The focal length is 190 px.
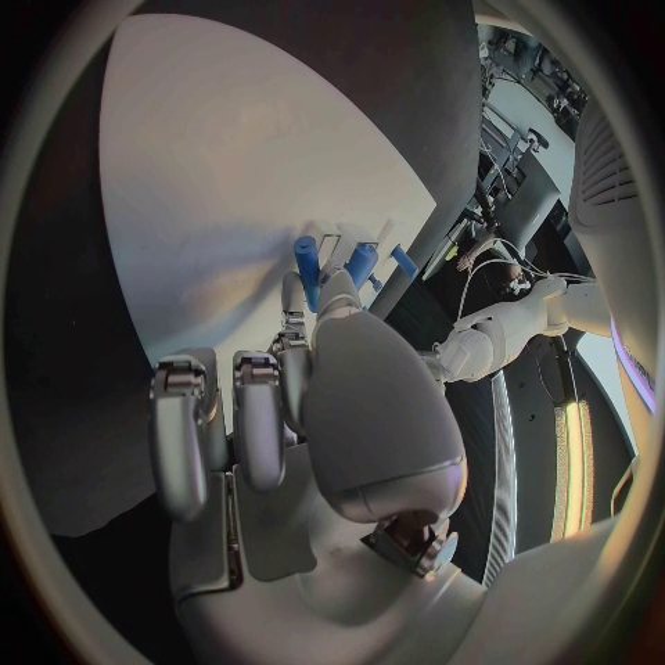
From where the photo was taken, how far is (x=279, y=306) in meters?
0.156

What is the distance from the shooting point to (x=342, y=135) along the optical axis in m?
0.082

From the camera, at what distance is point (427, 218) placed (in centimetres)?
28.1

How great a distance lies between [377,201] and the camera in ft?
0.487

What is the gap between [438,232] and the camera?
17.10 inches

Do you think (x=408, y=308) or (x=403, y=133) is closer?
(x=403, y=133)

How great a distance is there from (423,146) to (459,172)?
0.707 feet

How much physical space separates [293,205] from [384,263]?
0.196 m

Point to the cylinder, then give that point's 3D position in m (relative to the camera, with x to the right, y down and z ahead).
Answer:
(308,265), at (-0.012, -0.033, 0.112)

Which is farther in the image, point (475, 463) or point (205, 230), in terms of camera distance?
point (475, 463)

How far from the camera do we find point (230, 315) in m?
0.117

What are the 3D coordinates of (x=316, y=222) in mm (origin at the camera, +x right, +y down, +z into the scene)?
(-7, -59, 118)

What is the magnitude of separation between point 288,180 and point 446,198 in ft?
1.210

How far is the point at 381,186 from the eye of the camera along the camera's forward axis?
0.137m

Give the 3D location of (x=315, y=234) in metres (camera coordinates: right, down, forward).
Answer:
(-0.008, -0.051, 0.117)

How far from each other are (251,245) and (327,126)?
6.6 cm

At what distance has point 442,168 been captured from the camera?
19.4 centimetres

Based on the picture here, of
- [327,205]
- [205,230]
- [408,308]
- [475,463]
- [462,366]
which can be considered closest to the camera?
[205,230]
